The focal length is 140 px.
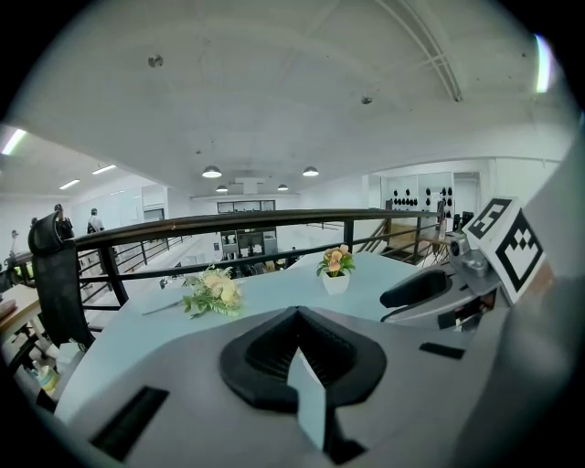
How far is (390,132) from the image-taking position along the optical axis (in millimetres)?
2329

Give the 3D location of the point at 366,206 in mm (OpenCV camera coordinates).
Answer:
(2362, -974, 4151)

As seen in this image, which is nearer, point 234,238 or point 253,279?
point 253,279

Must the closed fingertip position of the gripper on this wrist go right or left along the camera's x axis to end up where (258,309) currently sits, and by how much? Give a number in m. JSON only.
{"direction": "left", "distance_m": 0.105}

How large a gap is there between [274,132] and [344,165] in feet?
7.845

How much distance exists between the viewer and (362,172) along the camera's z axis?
12.357 feet

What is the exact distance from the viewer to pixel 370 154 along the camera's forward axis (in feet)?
10.306

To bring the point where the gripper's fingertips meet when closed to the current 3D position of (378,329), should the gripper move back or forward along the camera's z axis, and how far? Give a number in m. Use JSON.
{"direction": "back", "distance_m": 0.052}

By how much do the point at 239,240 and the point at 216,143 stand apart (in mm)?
4756

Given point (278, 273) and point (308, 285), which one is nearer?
point (308, 285)

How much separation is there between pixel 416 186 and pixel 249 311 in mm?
5820

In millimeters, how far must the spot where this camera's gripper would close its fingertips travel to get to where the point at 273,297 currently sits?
324

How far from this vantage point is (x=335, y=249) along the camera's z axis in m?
0.412

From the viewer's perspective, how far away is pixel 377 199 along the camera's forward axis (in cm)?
459.7

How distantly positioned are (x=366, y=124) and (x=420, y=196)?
10.115 feet

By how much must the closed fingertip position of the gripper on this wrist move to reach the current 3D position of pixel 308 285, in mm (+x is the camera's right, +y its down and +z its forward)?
(41, 119, 352)

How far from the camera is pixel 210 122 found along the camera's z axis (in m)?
2.420

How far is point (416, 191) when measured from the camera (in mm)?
3750

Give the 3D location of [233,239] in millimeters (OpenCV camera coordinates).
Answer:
(-3181, 211, 6863)

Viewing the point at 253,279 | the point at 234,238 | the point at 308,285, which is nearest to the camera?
the point at 308,285

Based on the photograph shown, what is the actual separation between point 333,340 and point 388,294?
0.159 metres

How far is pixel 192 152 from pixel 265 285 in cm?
490.9

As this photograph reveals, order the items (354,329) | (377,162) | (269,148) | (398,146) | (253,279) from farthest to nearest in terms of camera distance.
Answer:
(269,148), (377,162), (398,146), (253,279), (354,329)

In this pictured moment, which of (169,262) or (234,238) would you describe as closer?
(169,262)

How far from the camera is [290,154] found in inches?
177.21

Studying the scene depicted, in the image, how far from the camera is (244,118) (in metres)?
2.620

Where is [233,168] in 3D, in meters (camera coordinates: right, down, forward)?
(-2.417, -2.677, 4.907)
